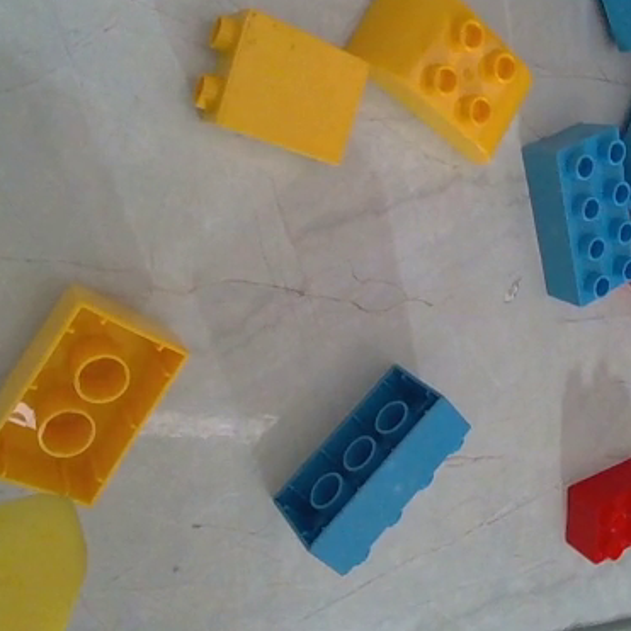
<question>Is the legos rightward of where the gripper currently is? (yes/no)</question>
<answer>no</answer>
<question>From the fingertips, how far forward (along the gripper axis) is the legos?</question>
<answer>Estimated 0.096 m.</answer>
